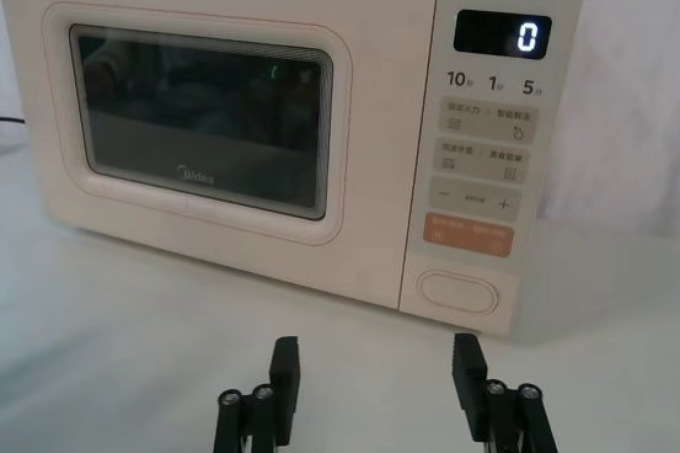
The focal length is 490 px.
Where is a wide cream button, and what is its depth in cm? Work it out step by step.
Pixel: (458, 291)
Opposite edges: (418, 283), (498, 300)
Size in the image = sqrt((498 - 418)^2 + (300 - 283)^2) = 82 px
Actual size ≈ 5.6 cm
Depth = focal length * actual size / size in the image = 490 * 5.6 / 82 = 33.5 cm
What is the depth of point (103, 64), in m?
0.377
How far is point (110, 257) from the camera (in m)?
0.426
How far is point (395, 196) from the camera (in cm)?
33.3
